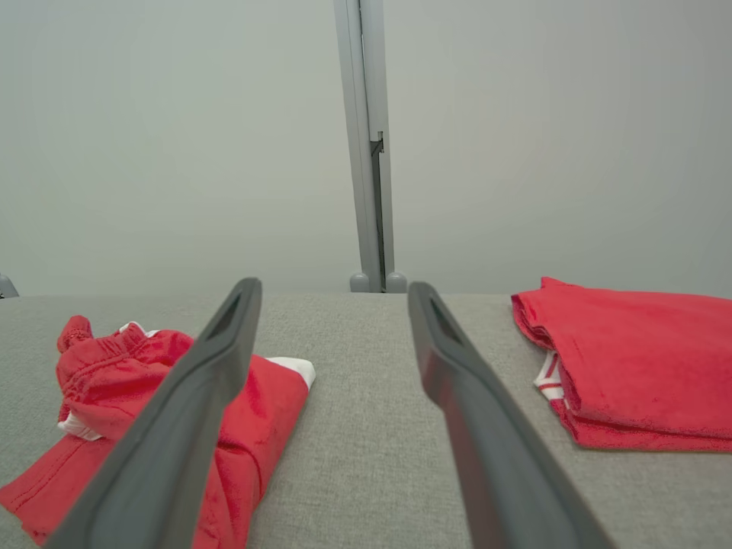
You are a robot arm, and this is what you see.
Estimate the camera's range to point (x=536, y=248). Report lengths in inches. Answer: 25.7 inches
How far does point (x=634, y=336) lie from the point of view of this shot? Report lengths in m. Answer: 0.285 meters
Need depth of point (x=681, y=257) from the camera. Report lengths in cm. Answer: 62.1 centimeters
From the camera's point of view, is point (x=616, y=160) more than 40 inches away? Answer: no
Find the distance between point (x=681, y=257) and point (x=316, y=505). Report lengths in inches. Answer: 27.3 inches
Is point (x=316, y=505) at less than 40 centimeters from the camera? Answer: yes
